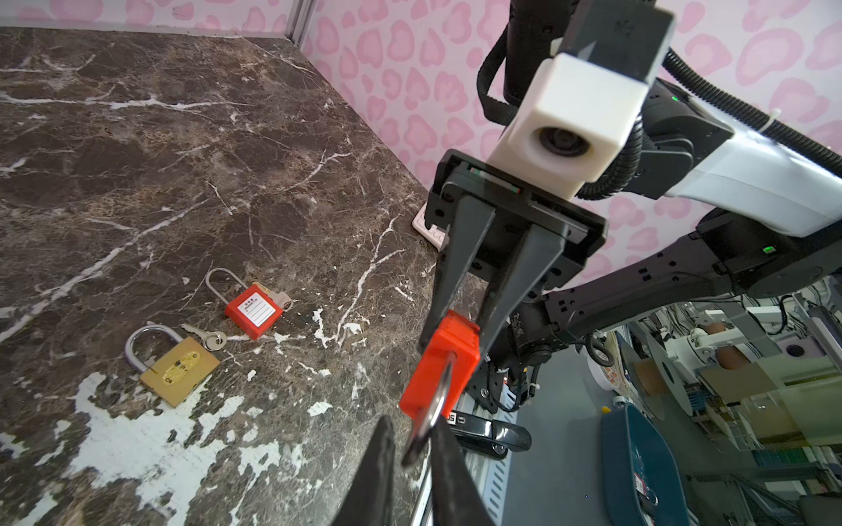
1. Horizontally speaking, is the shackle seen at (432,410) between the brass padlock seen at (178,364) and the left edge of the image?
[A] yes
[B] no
B
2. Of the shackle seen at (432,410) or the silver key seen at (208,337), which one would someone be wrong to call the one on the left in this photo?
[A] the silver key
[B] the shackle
B
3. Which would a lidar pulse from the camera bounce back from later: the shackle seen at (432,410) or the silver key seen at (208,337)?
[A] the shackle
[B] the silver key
B
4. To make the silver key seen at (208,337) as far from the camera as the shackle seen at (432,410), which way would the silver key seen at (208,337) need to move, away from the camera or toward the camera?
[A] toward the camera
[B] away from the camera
A
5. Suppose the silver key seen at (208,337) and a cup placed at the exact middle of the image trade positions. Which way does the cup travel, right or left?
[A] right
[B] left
B
